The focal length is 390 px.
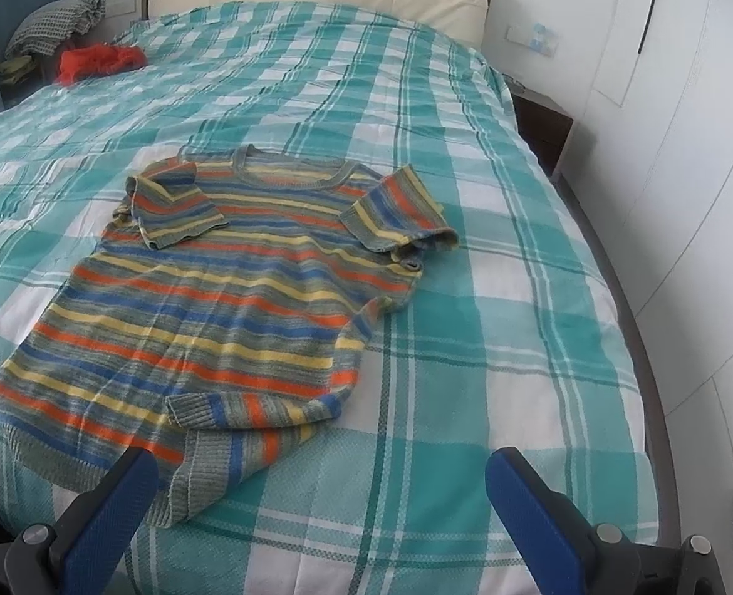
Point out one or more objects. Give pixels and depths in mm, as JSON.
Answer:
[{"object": "teal-and-white checked bed", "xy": [472, 297], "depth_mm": 411}, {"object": "red garment", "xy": [99, 62], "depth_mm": 997}, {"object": "small striped knit T-shirt", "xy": [227, 309], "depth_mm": 329}]

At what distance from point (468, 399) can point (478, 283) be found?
150 mm

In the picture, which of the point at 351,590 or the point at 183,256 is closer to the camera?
the point at 351,590

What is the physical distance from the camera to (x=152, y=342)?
28.8 centimetres

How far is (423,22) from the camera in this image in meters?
1.368

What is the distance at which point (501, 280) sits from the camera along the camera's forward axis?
1.427 ft

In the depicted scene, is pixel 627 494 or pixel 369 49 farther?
pixel 369 49

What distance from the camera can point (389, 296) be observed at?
390 millimetres

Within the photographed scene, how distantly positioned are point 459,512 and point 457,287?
24.0 centimetres

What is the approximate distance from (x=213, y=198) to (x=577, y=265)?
49.6 cm

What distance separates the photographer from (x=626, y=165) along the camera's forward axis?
129.4 cm

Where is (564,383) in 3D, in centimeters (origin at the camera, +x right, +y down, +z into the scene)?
(20.7, 8.3, 35.5)

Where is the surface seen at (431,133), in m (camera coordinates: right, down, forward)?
(0.133, -0.323, 0.705)

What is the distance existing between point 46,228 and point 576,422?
66.7cm

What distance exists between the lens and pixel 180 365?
279mm

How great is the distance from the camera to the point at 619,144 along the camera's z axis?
4.389ft

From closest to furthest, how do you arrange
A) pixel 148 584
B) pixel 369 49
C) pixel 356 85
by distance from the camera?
pixel 148 584
pixel 356 85
pixel 369 49

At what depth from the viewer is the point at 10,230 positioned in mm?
361
